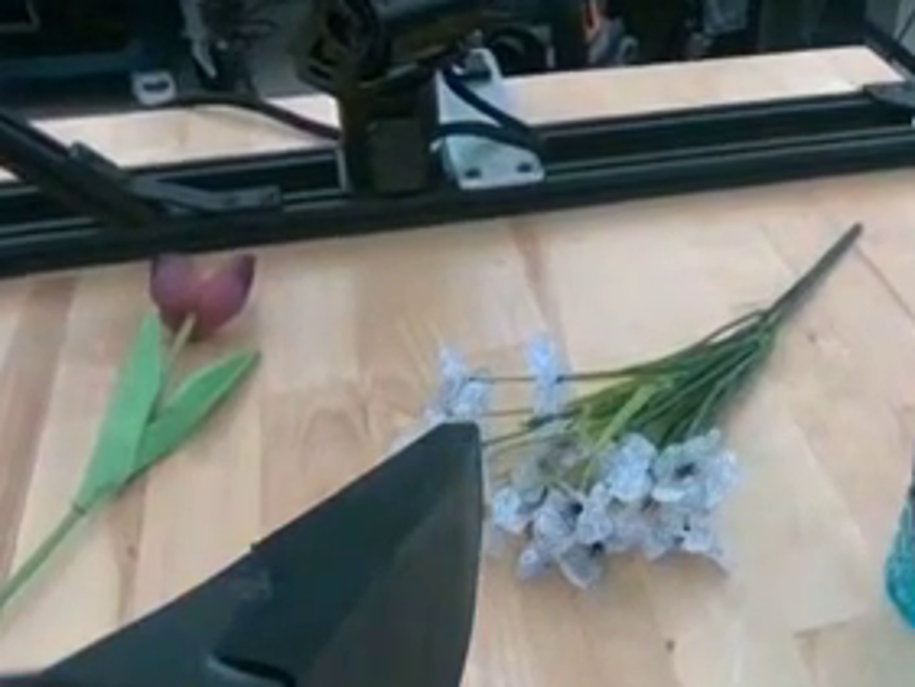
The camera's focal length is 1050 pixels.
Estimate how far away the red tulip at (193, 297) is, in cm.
48.2
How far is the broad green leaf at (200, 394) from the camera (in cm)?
48.5
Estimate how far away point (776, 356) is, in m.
0.512
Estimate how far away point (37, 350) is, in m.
0.505
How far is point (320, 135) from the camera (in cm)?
67.3
